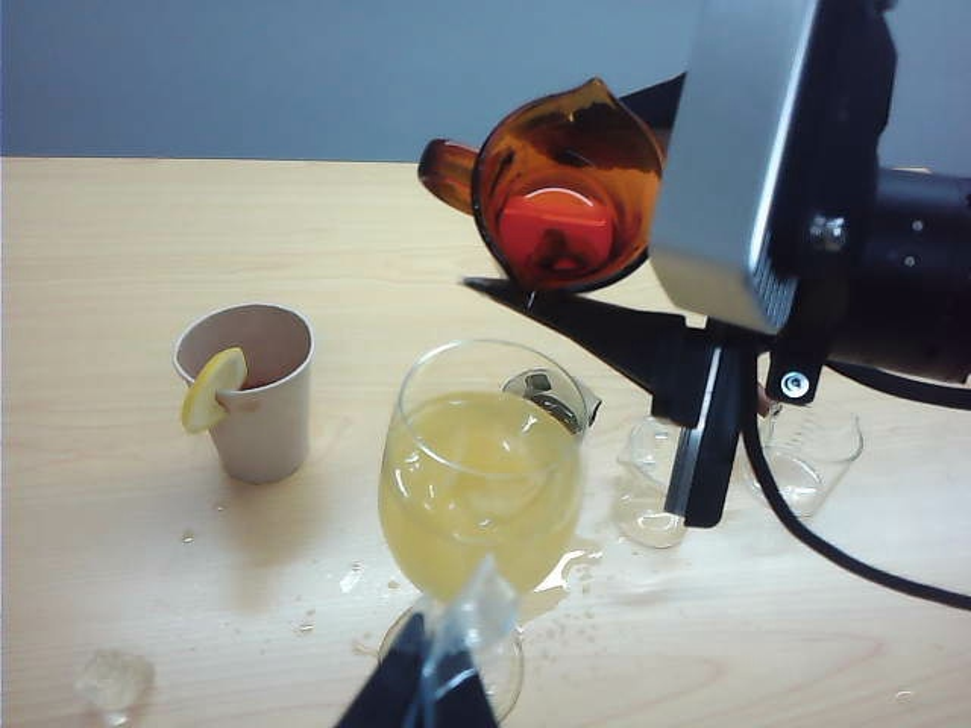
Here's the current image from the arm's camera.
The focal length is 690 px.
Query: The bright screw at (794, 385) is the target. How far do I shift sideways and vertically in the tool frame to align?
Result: right 9.5 cm, then down 2.4 cm
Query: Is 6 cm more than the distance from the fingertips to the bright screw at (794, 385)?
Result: no
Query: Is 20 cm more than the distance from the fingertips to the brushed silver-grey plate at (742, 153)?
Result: yes
